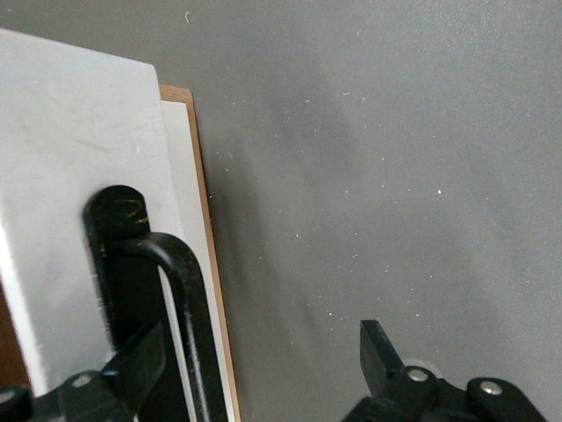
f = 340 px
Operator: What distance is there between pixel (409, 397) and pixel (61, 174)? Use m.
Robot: 0.126
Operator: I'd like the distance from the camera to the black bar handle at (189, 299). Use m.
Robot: 0.108
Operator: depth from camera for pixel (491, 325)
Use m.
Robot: 0.241
